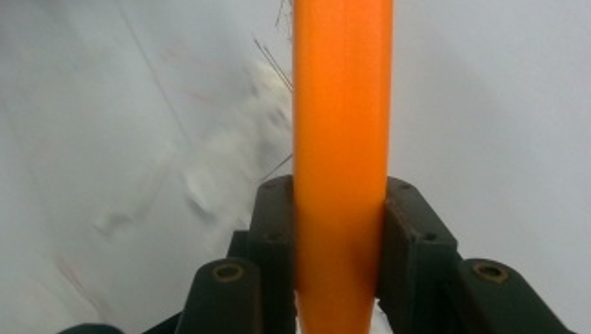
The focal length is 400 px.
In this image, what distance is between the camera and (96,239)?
226 mm

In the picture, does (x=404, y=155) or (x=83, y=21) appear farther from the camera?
(x=83, y=21)

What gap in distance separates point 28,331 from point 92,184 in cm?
8.6

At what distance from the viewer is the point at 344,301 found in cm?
9.3

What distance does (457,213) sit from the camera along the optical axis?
22.6 centimetres

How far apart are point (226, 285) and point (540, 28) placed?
0.279 metres

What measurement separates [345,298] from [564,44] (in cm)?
25.3

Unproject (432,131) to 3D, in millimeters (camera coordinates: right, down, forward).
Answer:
(82, -21, 241)

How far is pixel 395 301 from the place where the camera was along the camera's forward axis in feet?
0.268

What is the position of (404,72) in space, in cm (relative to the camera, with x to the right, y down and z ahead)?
(6.9, -5.9, 25.3)

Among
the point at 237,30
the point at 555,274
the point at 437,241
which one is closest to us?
the point at 437,241

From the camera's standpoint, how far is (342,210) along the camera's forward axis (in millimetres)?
90

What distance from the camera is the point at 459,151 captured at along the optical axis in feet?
0.777

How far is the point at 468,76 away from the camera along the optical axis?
0.251 metres

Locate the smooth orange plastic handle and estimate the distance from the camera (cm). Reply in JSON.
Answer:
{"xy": [342, 151], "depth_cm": 8.8}

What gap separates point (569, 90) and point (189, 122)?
0.773 feet

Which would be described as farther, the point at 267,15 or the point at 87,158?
the point at 267,15

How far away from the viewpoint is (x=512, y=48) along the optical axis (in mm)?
256
